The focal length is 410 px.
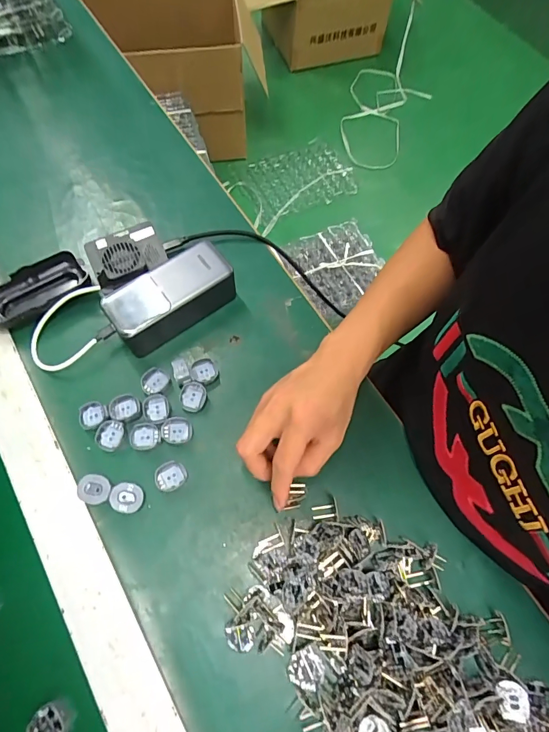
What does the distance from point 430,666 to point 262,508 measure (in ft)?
0.585

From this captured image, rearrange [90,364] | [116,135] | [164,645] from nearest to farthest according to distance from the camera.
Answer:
[164,645], [90,364], [116,135]

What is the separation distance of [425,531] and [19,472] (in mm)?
383

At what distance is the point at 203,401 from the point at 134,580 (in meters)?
0.168

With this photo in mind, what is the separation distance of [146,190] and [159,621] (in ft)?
1.525

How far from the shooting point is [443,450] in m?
0.355

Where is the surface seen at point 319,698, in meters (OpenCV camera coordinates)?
(0.035, 0.262, 0.321)

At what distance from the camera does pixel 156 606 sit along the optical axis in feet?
1.128

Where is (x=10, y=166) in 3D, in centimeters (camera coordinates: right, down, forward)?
(-34.0, -25.6, 52.3)

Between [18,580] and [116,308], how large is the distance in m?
0.267

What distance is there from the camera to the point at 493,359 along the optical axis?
0.278 metres

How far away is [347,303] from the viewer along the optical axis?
1.180 meters

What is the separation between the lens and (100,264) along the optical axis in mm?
424

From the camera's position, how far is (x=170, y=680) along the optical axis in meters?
0.325

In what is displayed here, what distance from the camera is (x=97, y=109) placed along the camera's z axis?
56.2 centimetres

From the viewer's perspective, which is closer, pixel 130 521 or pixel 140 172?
pixel 130 521

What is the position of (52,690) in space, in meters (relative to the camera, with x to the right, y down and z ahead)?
(-0.182, 0.266, 0.334)

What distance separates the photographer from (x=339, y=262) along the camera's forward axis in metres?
1.186

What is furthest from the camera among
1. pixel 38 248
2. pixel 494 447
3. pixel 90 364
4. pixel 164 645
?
pixel 38 248

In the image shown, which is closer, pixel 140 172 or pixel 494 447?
pixel 494 447

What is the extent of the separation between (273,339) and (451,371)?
184 millimetres

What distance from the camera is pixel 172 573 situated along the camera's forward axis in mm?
354

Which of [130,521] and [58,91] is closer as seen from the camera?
[130,521]
